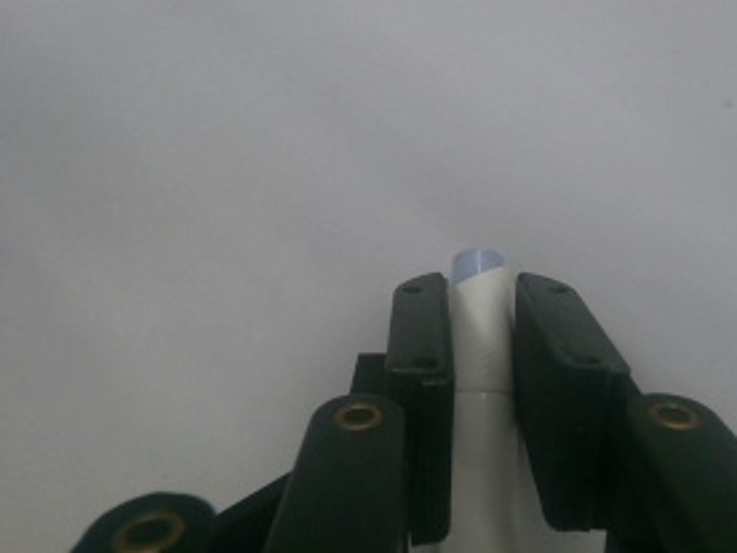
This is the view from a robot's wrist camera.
Prompt: Which lies at a shorter distance from the camera: point (572, 84) or the white pen located at (481, 353)? Answer in a sentence.
Response: The white pen located at (481, 353) is the nearer one.

Prompt: Looking at this photo, what's the depth of point (190, 455) in metres? Tell me briefly.
Response: Looks like 0.109m.

Prompt: Say the depth of point (554, 70). Answer in metres. Tell me briefly.
Response: About 0.143m.

Prompt: How far back from the lens is point (271, 52) in metres? Answer in a sentence.
Response: I'd say 0.155m.

Prompt: farther from camera: point (28, 92) than point (409, 220)? Return a boolean.
Response: true

